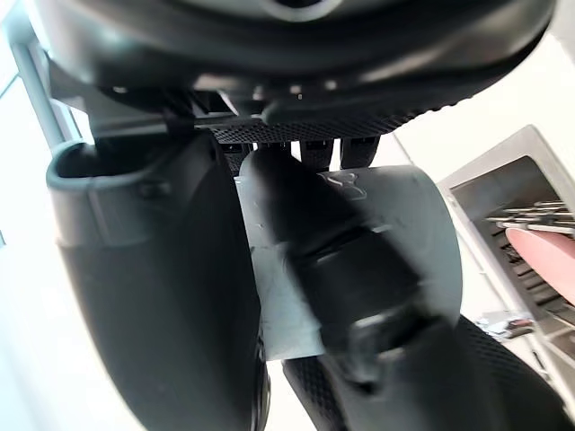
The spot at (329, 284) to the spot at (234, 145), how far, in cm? Estimated: 5.9 centimeters.
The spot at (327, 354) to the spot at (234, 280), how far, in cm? Estimated: 4.0 centimeters.
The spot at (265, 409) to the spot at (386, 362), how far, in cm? Estimated: 3.5 centimeters.
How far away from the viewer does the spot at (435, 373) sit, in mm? That's 70 millimeters.
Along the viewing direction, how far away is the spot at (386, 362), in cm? The camera is 7.0 centimeters from the spot at (386, 362).
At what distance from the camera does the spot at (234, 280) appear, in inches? The depth is 2.4 inches.
